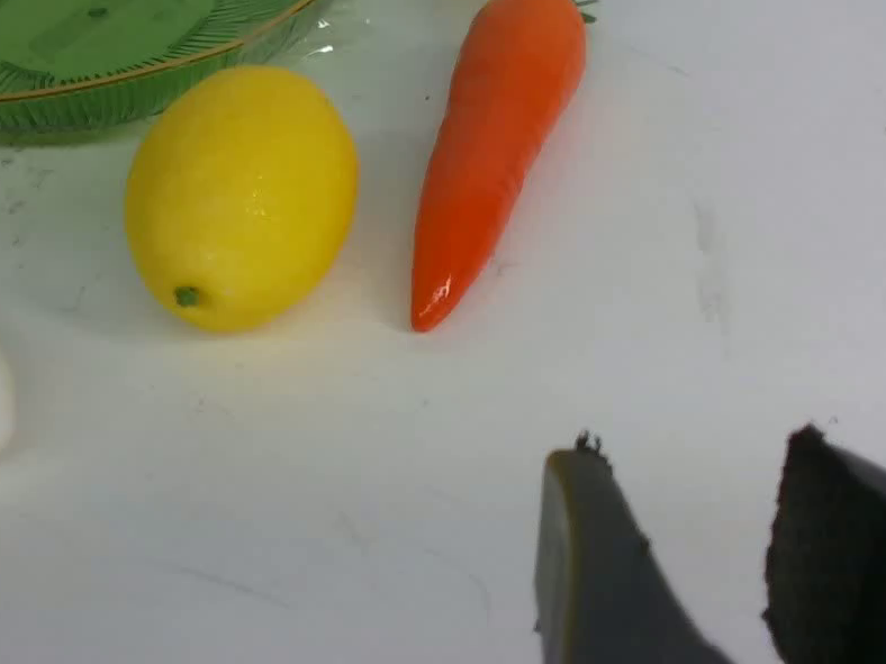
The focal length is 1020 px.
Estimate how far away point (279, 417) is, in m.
0.278
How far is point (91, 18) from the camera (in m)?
0.449
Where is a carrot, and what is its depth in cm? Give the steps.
Location: (518, 72)
Opposite edges: (451, 82), (559, 115)
Span in pixels = √((559 - 451)² + (115 - 82)²) = 113 px
Physical span ≈ 3.6 cm
Depth = focal length × physical span / span in pixels = 1020 × 3.6 / 113 = 32.5 cm
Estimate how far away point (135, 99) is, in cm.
35.9
